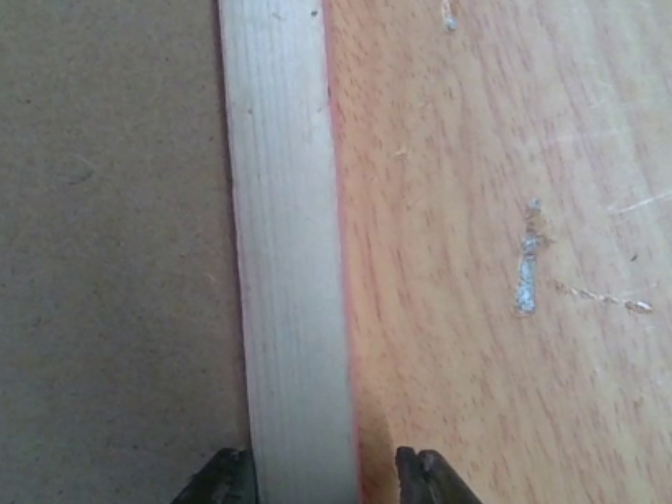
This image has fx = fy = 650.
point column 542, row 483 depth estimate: 0.108 m.
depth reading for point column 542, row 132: 0.105 m.
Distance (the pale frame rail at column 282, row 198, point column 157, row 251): 0.022 m.
